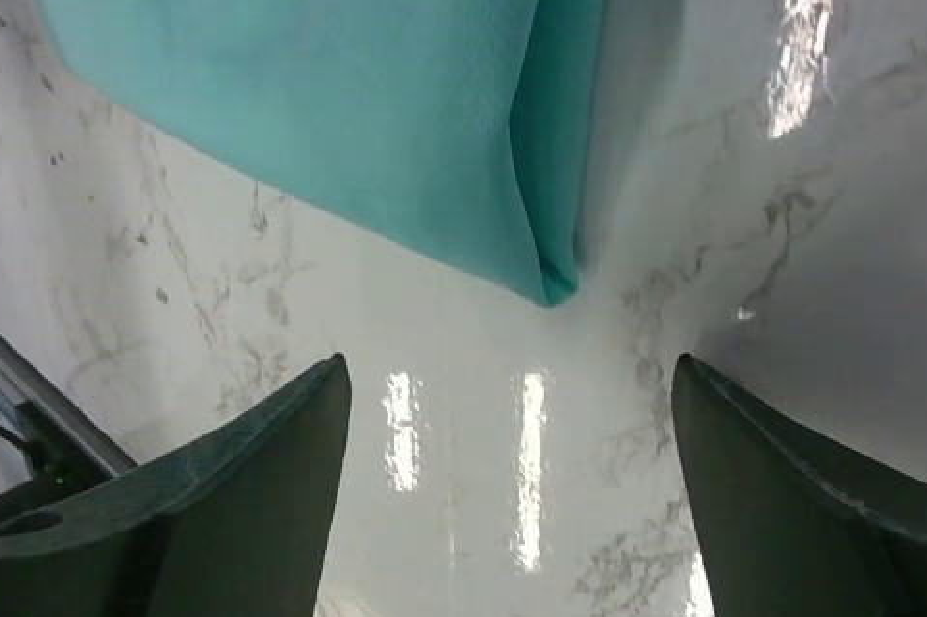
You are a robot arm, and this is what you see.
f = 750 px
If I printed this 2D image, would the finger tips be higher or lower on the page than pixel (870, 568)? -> Higher.
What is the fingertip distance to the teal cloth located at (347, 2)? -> 0.080 m.
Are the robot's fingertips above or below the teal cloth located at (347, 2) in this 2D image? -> Below.
